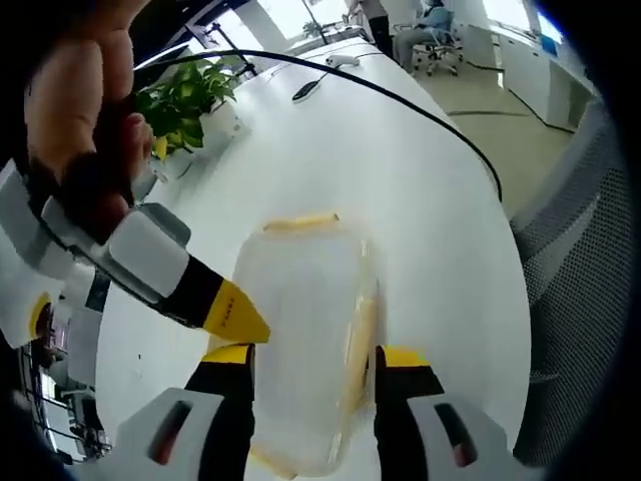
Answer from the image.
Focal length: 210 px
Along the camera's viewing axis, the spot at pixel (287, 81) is 0.670 metres out.
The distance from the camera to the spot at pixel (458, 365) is 0.125 metres.
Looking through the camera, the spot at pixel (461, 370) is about 0.122 metres away.
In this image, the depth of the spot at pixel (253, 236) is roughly 0.283 metres.
